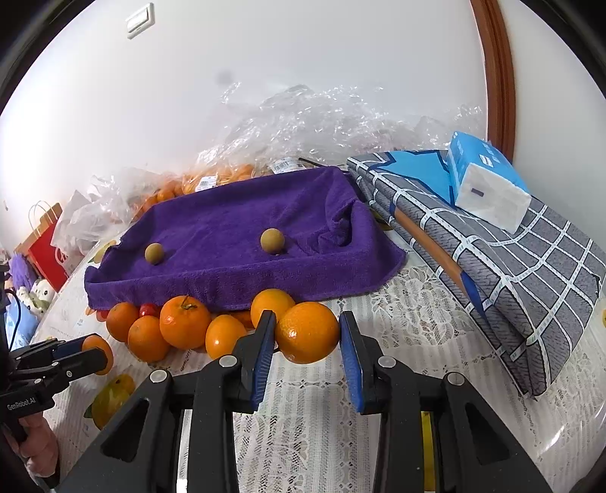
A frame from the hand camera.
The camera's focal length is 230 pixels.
Scanning the photo from top to bottom, do you reach the yellow-green fruit at <272, 238> before the orange fruit at <308, 332>?
yes

If the yellow-green fruit at <272, 238> were moved to exactly where the orange fruit at <308, 332> is, would it look smaller in the photo?
no

A list sorted from nearest to farthest from the camera puts the yellow-green fruit at <272, 238> before the orange fruit at <308, 332>. Is that order wrong or correct?
wrong

